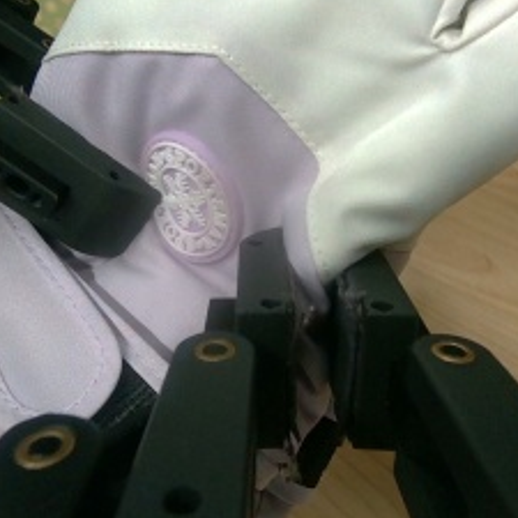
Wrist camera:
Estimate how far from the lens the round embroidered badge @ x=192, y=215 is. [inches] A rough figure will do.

4

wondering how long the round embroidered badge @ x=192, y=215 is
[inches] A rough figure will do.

1

